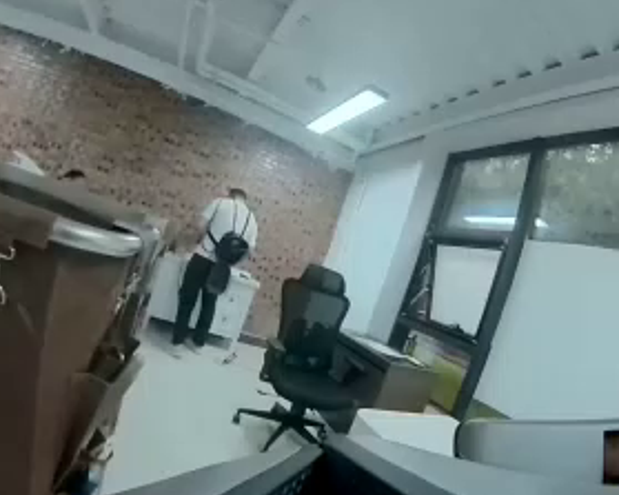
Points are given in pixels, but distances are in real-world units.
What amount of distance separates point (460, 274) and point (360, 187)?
164.0 cm

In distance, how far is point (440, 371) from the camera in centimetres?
250.0

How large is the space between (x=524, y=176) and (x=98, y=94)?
4117 millimetres

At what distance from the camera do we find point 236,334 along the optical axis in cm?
315.9

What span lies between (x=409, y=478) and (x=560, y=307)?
2362mm

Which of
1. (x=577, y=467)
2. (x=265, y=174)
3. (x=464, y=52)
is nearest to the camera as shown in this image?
(x=577, y=467)

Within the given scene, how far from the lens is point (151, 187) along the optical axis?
3299 mm

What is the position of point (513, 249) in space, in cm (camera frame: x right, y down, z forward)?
(146.1, 0.7, 218.1)

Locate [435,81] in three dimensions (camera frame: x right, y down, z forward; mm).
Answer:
(1060, -1409, 2569)

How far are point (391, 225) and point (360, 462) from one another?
10.465 ft

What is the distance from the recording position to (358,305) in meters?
3.178

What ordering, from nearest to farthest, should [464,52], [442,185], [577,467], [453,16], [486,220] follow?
[577,467] < [453,16] < [464,52] < [486,220] < [442,185]

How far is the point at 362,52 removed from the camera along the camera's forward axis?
2508 mm

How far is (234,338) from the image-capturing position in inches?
125.69

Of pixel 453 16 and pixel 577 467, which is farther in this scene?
pixel 453 16

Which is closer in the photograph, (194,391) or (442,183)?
(194,391)

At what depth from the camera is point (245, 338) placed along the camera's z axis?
3.642 metres

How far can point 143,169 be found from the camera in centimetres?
326.0

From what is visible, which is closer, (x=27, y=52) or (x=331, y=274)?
(x=331, y=274)

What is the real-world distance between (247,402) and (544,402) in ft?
6.372

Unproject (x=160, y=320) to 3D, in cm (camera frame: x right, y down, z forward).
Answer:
(-144.9, 70.8, 304.9)

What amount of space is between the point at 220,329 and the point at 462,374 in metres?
2.173

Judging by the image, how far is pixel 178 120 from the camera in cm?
337.1
